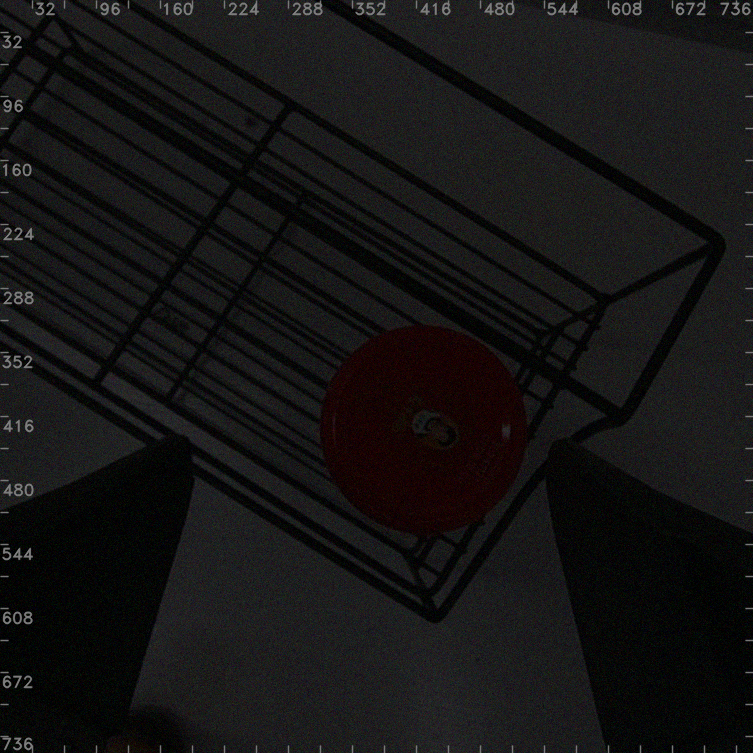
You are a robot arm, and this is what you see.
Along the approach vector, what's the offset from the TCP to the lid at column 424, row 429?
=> about 0.030 m
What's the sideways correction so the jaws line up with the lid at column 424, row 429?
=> 0.016 m right
